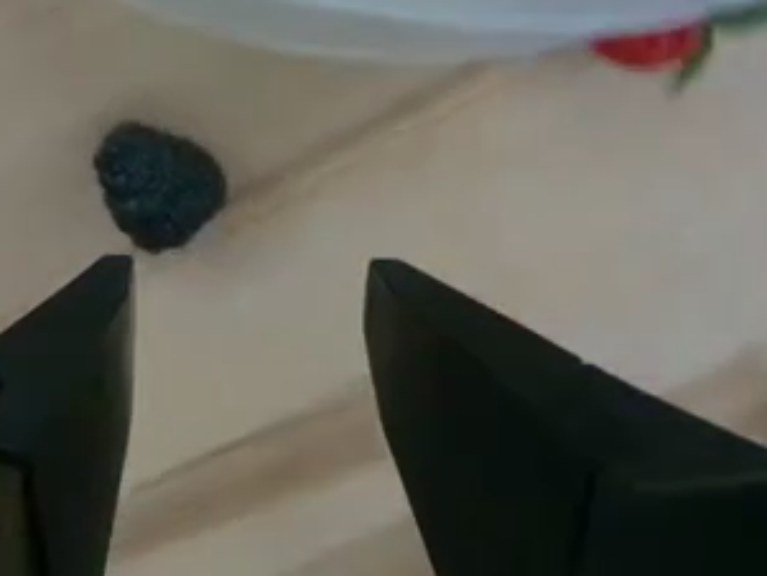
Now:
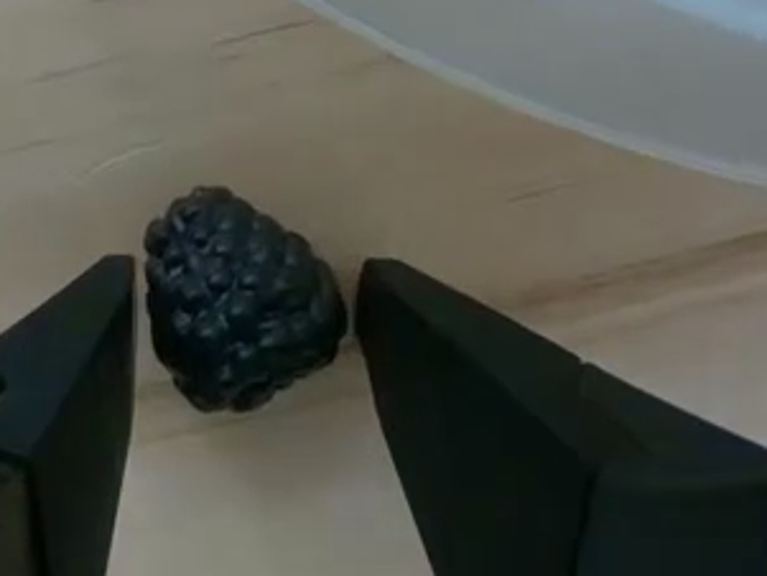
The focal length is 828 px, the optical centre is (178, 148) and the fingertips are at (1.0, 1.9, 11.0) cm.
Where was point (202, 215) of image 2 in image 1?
[128, 142]
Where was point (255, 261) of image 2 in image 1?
[167, 161]
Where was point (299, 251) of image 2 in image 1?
[190, 149]
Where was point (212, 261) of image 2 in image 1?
[142, 166]
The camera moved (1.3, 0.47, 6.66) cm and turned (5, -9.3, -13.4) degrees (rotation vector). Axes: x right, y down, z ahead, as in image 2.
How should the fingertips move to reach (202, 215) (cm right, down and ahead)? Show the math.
In image 1: (128, 142)
Lens distortion: small
Corrected for the turn = (128, 142) rotated by (-5, 9.3, 13.4) degrees = (256, 218)
Disparity in x = 256 - 202 = 54 px
Pixels from centre = 256 - 178 = 78 px
Depth = (focal length * move right - pixels from centre * move ahead) / disparity = (828 * 1.3 - 78 * 6.66) / 54 = (1076.4 - 519.48) / 54 = 556.92 / 54 = 10.3 cm
Right of the camera = (x - centre x) * depth / focal length = (202 - 178) * 10.3 / 828 = 0.3 cm
Down from the camera = (y - centre y) * depth / focal length = (215 - 148) * 10.3 / 828 = 0.8 cm
Offset = (right, down, depth) - fingertips = (0.3, 0.8, 10.3) - (1.0, 1.9, 11.0) = (-0.7, -1.1, -0.7) cm
Between the fingers? maybe
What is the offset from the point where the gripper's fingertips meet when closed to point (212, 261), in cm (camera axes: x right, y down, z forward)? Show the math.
In image 1: (142, 166)
Lens distortion: small
Corrected for the turn = (142, 166) rotated by (-5, 9.3, 13.4) degrees = (264, 245)
Disparity in x = 264 - 212 = 52 px
Pixels from centre = 264 - 178 = 86 px
Depth = (focal length * move right - pixels from centre * move ahead) / disparity = (828 * 1.3 - 86 * 6.66) / 52 = (1076.4 - 572.76) / 52 = 503.64 / 52 = 9.7 cm
Right of the camera = (x - centre x) * depth / focal length = (212 - 178) * 9.7 / 828 = 0.4 cm
Down from the camera = (y - centre y) * depth / focal length = (261 - 148) * 9.7 / 828 = 1.3 cm
Offset = (right, down, depth) - fingertips = (0.4, 1.3, 9.7) - (1.0, 1.9, 11.0) = (-0.6, -0.6, -1.3) cm
Between the fingers? yes
